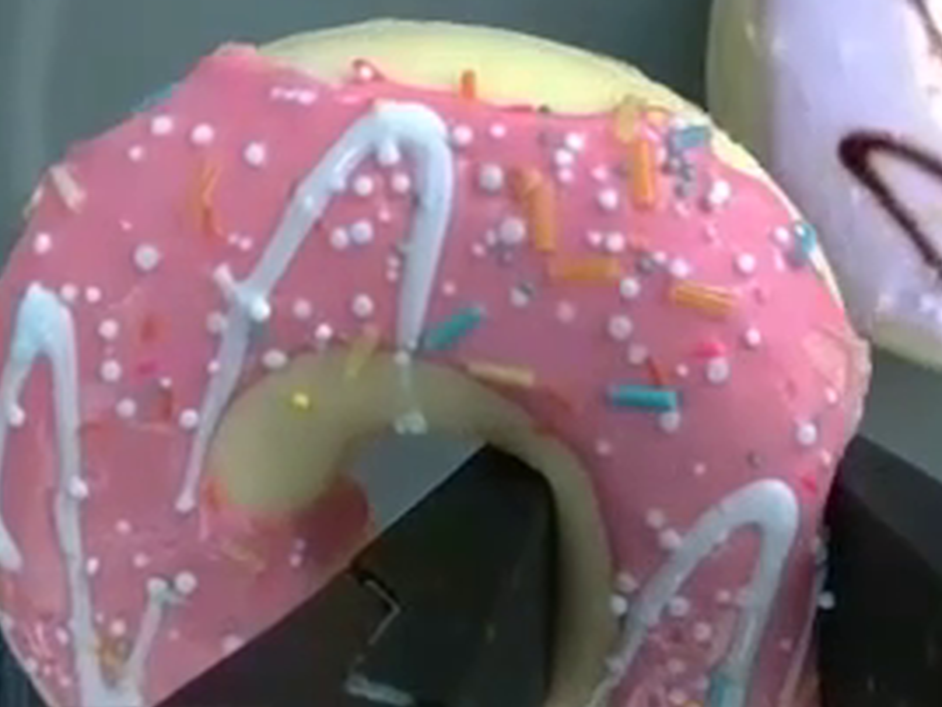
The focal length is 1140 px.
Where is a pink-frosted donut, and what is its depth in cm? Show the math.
Position in the image: (355, 253)
Edges: (14, 250), (817, 589)
Apparent size = √((817 − 14)² + (589 − 250)²) = 872 px
Actual size ≈ 6.7 cm
Depth = focal length × actual size / apparent size = 1140 × 6.7 / 872 = 8.8 cm
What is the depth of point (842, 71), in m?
0.135
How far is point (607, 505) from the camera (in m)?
0.086
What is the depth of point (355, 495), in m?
0.101
